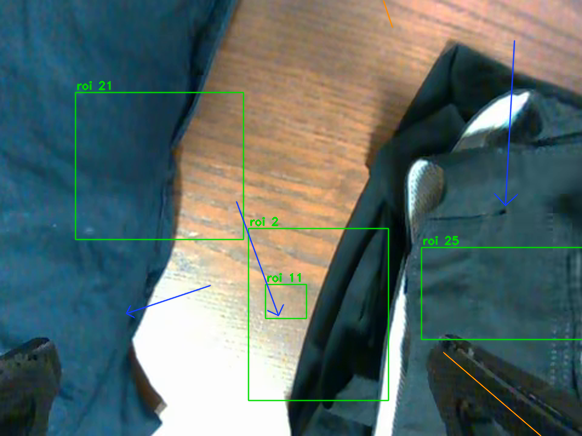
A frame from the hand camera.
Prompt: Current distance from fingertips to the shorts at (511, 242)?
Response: 23.3cm.

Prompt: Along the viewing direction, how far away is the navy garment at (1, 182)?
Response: 17.1cm.

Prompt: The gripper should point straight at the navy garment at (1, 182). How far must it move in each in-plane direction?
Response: 10.6cm left and 1.1cm up.

